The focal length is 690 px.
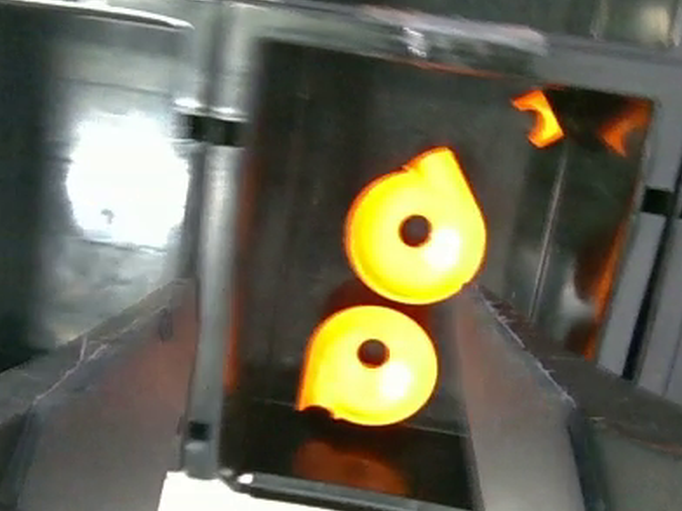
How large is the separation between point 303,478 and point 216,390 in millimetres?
70

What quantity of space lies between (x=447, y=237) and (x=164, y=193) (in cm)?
11.2

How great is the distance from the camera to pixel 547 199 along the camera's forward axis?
0.831 feet

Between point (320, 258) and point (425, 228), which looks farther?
point (320, 258)

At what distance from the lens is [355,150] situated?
0.839 feet

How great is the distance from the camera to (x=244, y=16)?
0.170 meters

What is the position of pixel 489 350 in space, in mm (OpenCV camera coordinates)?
(26, 16, 119)

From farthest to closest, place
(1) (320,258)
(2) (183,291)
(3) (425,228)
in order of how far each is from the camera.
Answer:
1. (1) (320,258)
2. (3) (425,228)
3. (2) (183,291)

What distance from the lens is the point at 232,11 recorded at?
0.170 meters

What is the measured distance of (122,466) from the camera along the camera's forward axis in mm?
110

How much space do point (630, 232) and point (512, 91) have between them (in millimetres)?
88

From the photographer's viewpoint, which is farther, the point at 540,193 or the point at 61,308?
the point at 61,308

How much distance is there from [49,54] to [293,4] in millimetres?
135

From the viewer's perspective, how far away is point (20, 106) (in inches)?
10.43

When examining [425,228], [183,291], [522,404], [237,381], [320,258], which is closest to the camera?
[522,404]

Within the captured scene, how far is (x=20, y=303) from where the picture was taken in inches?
11.33

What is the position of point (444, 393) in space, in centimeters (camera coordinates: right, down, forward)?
(4.2, 5.6, 28.0)

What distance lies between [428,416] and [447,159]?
0.112 m

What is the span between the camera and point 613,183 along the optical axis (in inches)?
7.62

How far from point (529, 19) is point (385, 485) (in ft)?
0.581

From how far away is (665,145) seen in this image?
16.7 centimetres

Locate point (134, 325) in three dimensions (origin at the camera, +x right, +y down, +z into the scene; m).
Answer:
(-0.034, 0.012, 0.115)
